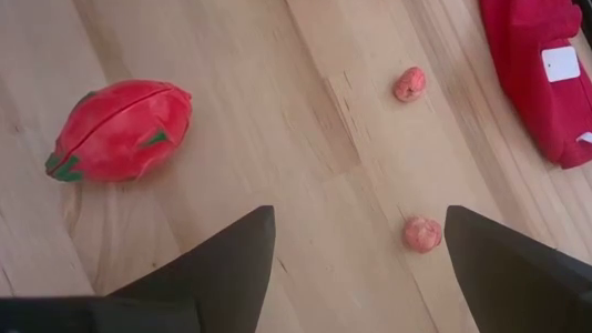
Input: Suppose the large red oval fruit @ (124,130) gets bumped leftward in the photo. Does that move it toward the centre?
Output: no
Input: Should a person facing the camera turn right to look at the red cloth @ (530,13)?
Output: no
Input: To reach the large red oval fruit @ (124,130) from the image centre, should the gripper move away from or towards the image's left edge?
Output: towards
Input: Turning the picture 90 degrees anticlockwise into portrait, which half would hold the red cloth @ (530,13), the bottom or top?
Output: top
